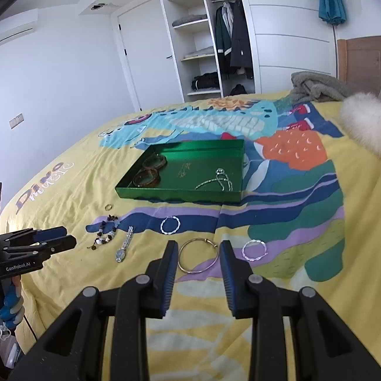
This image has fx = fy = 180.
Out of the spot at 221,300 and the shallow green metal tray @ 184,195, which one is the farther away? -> shallow green metal tray @ 184,195
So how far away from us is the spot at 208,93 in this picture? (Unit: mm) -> 1676
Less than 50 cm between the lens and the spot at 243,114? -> no
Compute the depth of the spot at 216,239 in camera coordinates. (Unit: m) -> 0.287
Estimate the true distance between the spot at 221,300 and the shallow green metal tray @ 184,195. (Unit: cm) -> 22.1
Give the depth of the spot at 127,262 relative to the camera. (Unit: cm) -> 29.3
